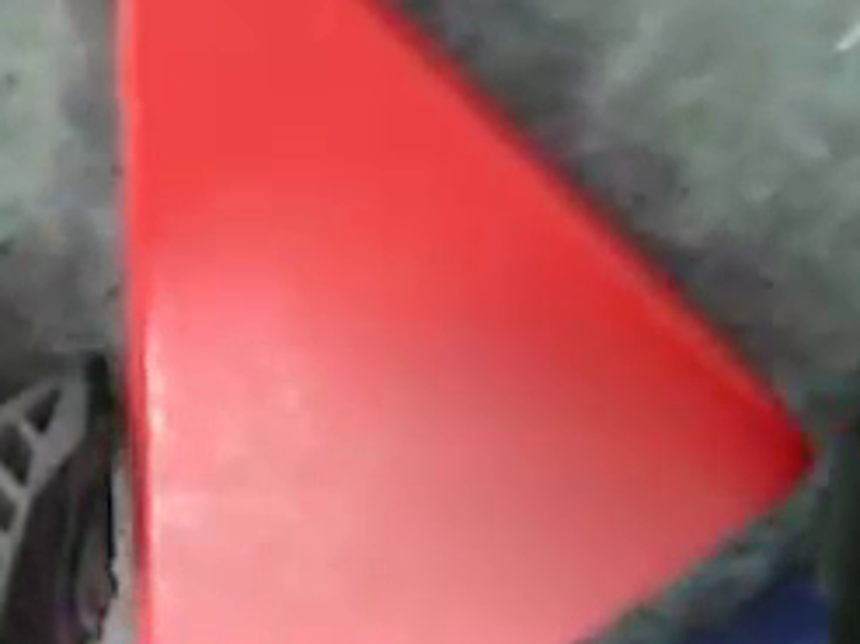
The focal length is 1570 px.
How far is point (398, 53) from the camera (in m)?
0.101
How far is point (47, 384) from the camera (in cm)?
11.6
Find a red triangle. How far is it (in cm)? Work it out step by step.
Pixel: (436, 433)
Edge pixels: (131, 345), (709, 327)
Size in pixels = sqrt((709 - 131)^2 + (345 - 327)^2) = 578 px
Physical size: about 4.1 cm
Depth = focal length * physical size / size in pixels = 1570 * 4.1 / 578 = 11.1 cm
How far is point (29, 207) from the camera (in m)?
0.114
